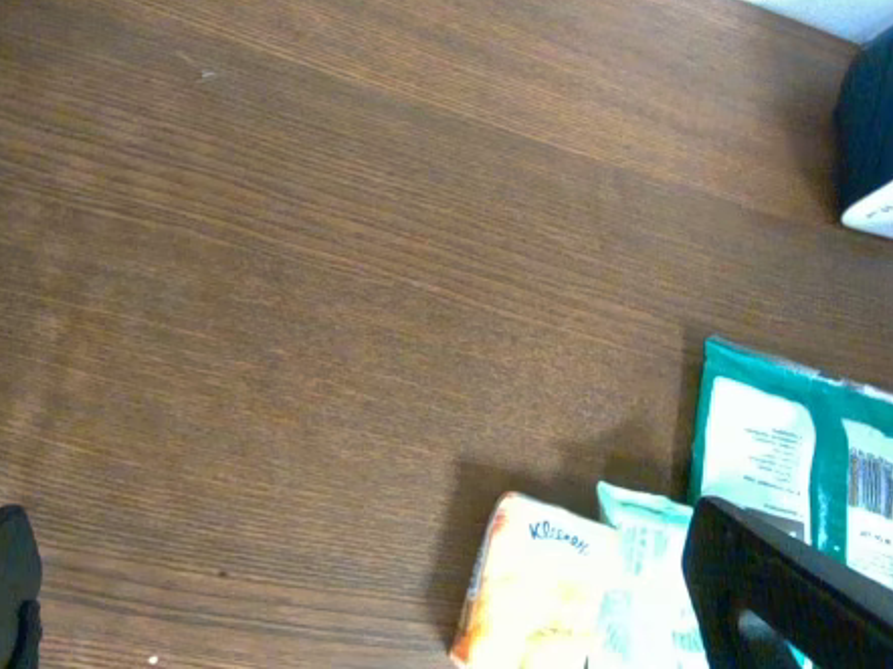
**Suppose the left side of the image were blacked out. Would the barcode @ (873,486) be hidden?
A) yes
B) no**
B) no

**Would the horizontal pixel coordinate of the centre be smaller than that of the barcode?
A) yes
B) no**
A) yes

